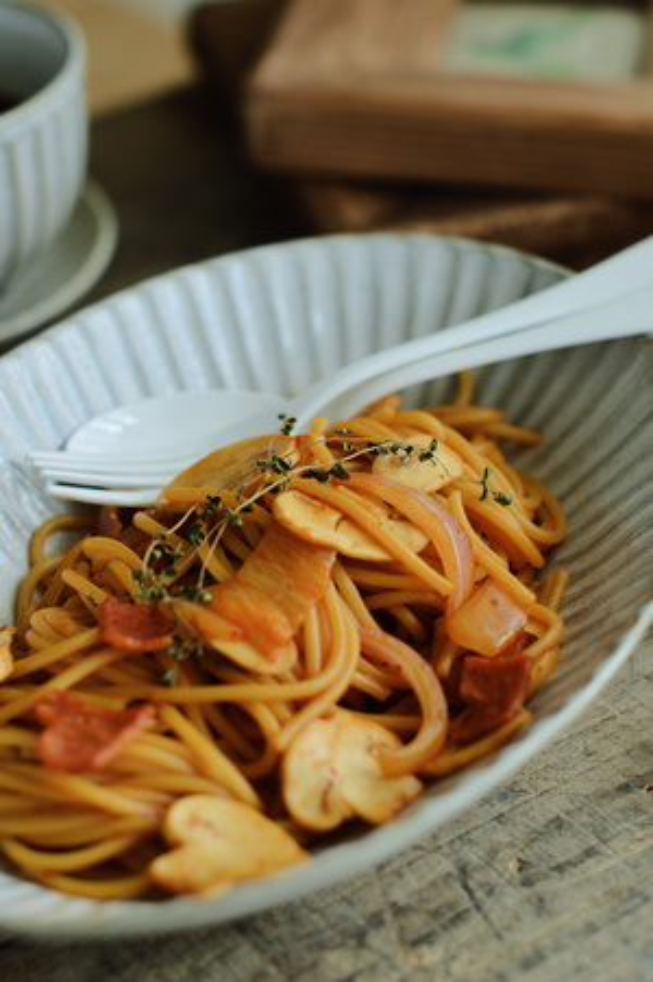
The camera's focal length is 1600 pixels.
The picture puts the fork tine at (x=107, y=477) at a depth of 43.4 centimeters.
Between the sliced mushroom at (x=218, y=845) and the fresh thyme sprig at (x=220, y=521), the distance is 9.7 centimeters.
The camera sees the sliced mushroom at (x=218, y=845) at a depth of 33.0 centimeters.
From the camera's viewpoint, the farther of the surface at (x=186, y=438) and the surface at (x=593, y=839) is the surface at (x=186, y=438).
